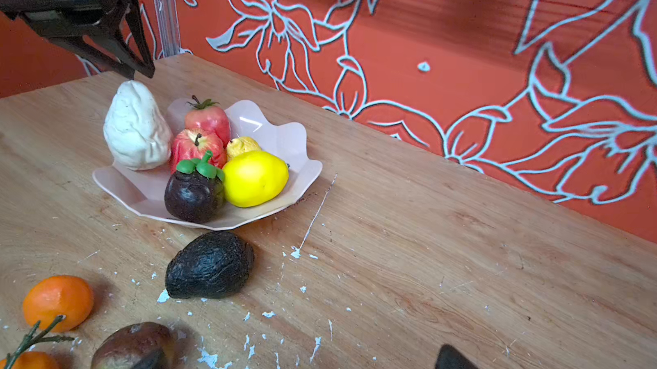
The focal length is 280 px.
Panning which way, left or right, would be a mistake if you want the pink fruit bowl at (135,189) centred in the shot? right
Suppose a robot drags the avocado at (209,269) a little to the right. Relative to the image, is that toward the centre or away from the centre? toward the centre
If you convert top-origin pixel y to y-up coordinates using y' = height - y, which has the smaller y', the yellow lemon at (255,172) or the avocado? the avocado
